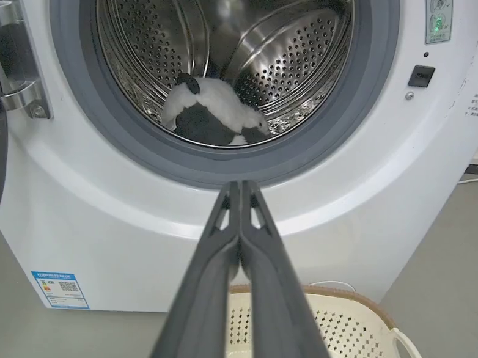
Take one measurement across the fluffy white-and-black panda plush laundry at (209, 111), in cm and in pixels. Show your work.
Real size ≈ 19.7 cm
Edge pixels: (166, 98), (269, 129)
Size in pixels = √((269 - 166)² + (129 - 98)²) = 108 px
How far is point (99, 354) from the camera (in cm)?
50.4
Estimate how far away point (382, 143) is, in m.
0.356
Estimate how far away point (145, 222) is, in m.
0.409
